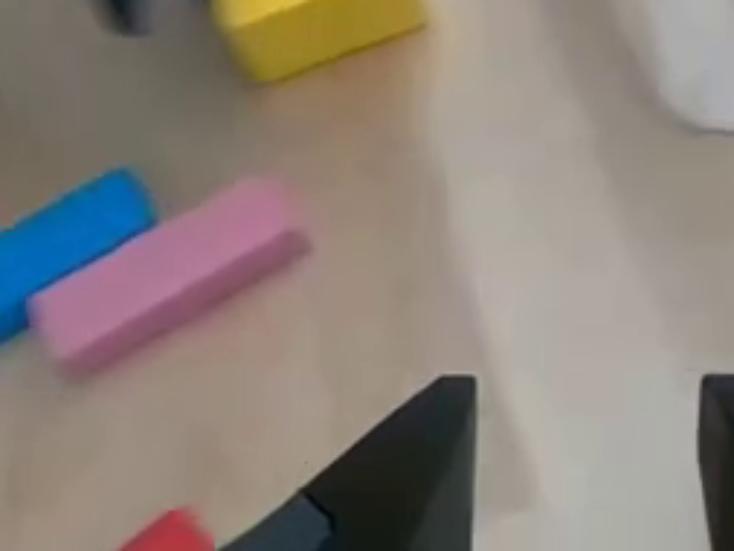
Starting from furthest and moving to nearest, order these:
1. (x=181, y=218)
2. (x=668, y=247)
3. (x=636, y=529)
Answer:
1. (x=181, y=218)
2. (x=668, y=247)
3. (x=636, y=529)

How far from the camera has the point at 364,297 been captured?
26.9 centimetres

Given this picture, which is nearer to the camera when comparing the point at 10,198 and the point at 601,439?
the point at 601,439

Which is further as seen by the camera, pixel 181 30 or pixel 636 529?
pixel 181 30

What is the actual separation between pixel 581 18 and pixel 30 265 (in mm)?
181

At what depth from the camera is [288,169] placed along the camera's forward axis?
29.5 centimetres

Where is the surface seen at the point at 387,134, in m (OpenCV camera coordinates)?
(0.007, -0.043, 0.291)

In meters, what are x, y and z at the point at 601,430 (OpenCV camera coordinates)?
(0.060, 0.040, 0.237)

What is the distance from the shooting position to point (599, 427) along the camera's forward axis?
0.777 feet

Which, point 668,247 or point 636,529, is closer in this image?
point 636,529

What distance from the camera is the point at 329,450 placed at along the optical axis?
0.253m

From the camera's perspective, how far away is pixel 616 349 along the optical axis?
244 mm

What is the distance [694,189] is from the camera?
0.257 m

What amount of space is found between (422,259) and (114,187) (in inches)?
3.71

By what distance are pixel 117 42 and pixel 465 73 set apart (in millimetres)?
123

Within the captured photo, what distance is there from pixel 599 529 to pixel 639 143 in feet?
0.365

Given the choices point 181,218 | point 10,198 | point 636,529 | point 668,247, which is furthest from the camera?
point 10,198

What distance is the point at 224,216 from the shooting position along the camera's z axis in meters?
0.277

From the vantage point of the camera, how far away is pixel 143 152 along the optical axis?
31.1 cm

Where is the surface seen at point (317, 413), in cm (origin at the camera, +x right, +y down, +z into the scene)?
(-1.2, 3.7, 25.9)

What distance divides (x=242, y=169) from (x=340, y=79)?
0.043 m

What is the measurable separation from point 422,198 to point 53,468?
4.93 inches

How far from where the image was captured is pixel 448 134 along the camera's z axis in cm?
28.5
